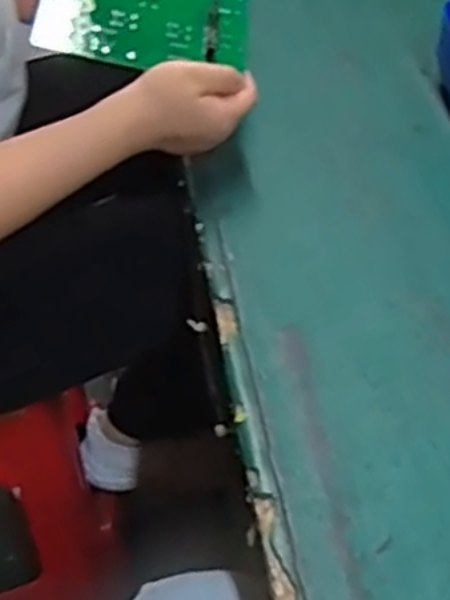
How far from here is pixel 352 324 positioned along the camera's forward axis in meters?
0.600

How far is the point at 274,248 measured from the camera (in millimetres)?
654

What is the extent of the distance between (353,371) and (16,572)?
2.682 ft

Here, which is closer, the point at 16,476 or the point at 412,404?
the point at 412,404

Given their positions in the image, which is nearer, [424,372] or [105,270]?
[424,372]

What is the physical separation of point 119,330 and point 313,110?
272 mm

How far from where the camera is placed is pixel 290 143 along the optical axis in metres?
0.741

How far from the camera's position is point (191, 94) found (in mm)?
649

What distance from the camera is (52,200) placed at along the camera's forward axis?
2.144 feet

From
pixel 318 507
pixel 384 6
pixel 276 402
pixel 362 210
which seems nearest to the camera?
pixel 318 507

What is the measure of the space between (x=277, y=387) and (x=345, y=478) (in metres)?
0.077

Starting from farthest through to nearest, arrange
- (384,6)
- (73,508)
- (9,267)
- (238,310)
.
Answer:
1. (73,508)
2. (384,6)
3. (9,267)
4. (238,310)

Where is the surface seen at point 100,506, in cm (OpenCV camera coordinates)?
(-15.3, 25.5, 111.7)

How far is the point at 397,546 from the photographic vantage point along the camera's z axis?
48.0 cm

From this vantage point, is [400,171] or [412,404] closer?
[412,404]

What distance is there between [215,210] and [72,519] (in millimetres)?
533

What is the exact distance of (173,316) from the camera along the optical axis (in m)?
0.837

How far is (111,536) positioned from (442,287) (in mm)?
651

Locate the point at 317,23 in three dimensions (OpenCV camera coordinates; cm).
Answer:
(9.7, -29.2, 89.7)

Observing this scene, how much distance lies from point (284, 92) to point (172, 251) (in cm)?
18.0

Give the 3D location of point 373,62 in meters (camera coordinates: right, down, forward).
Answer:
(0.147, -0.236, 0.842)

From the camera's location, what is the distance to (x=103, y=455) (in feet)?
3.558

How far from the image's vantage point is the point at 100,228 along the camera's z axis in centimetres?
78.0
